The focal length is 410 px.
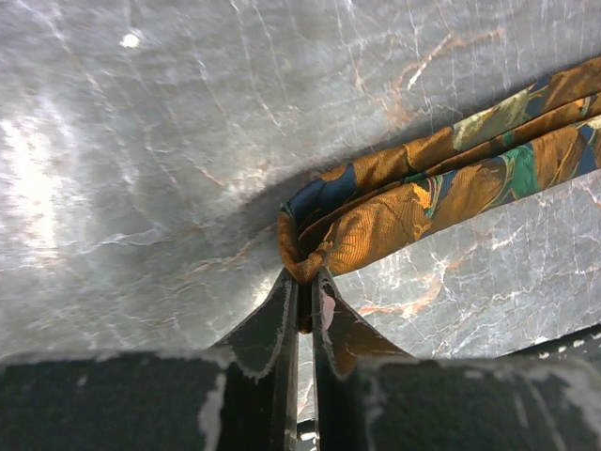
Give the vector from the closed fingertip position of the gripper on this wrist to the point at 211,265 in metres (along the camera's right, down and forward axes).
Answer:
(-0.035, -0.004, 0.005)

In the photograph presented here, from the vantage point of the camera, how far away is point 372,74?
0.165 metres

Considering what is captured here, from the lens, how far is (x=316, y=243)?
16.5 centimetres

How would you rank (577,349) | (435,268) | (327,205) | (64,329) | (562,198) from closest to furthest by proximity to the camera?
(64,329)
(327,205)
(435,268)
(562,198)
(577,349)

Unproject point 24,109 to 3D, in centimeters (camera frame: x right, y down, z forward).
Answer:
(-8.3, -3.5, 12.3)

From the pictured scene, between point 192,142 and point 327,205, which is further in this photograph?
point 327,205

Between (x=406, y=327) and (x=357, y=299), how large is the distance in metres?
0.034

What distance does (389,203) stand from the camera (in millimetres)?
166

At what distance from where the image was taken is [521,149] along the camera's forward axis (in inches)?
7.59

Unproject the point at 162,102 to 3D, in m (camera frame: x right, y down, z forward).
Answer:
(-0.046, -0.041, 0.137)

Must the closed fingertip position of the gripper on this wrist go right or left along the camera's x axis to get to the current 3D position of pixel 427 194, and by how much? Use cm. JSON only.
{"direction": "right", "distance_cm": 5.3}

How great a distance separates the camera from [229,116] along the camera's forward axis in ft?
0.481

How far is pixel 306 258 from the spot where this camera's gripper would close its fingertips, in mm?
7

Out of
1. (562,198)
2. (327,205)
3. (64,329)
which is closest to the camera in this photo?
(64,329)

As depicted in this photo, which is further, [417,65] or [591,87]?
[591,87]

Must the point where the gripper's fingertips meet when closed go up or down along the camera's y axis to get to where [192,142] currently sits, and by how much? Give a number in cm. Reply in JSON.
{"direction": "up", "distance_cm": 4.8}

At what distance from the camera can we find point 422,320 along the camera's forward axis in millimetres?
202

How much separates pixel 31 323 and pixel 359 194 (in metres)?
0.127

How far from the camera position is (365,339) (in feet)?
0.270

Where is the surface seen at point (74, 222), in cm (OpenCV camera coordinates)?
(-7.4, -0.1, 13.4)

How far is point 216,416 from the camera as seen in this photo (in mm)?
31

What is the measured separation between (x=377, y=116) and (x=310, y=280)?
0.263 feet

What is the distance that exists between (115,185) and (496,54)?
0.175 metres

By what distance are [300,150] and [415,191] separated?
0.170 feet

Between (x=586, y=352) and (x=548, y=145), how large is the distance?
0.157 metres

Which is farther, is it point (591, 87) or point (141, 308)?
point (591, 87)

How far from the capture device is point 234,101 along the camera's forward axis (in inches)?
5.75
